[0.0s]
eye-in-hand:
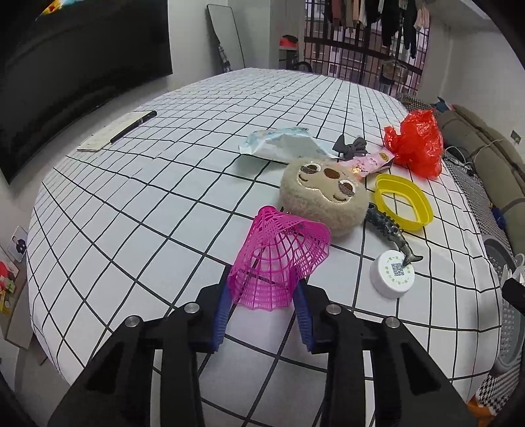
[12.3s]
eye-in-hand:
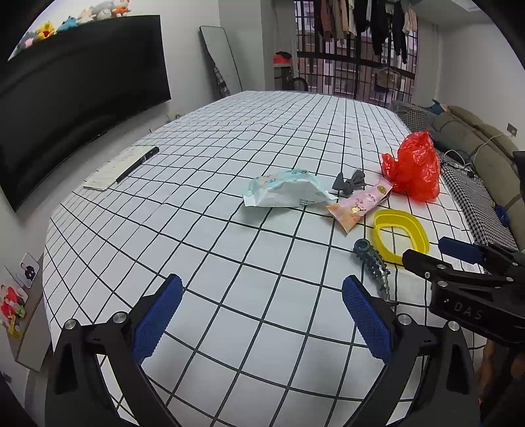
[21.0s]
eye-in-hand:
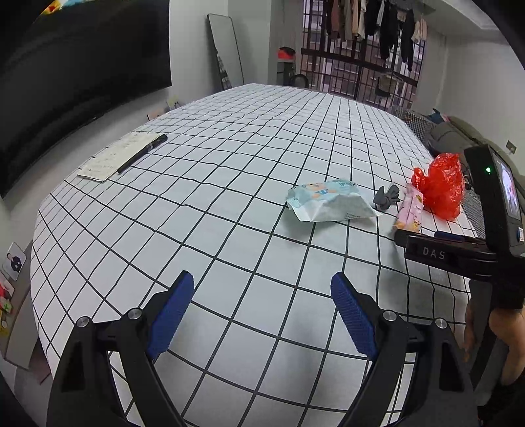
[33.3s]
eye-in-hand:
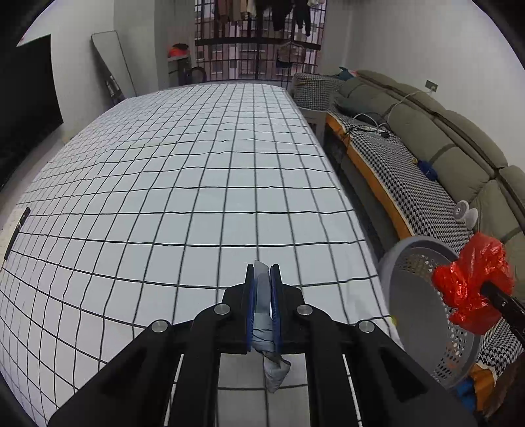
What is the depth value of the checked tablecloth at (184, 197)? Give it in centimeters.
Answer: 25.2
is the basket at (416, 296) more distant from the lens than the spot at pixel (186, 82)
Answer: No.
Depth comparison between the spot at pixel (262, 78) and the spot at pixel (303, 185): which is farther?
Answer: spot at pixel (262, 78)
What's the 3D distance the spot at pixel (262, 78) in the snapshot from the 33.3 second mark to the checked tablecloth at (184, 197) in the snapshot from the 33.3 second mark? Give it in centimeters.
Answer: 385.7
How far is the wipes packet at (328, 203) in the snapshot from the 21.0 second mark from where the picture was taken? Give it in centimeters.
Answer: 18.9
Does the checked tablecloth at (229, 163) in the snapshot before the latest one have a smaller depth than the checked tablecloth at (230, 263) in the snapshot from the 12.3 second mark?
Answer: No.
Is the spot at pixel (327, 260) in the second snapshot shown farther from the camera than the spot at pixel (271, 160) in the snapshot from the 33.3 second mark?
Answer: No.
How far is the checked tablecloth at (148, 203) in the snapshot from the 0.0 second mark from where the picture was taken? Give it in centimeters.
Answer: 18.5
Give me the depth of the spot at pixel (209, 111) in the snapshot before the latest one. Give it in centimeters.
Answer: 50.6
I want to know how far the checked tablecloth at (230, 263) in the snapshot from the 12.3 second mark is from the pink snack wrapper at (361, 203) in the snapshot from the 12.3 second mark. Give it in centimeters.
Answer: 16.3
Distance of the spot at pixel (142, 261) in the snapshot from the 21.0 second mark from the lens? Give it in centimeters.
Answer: 17.2
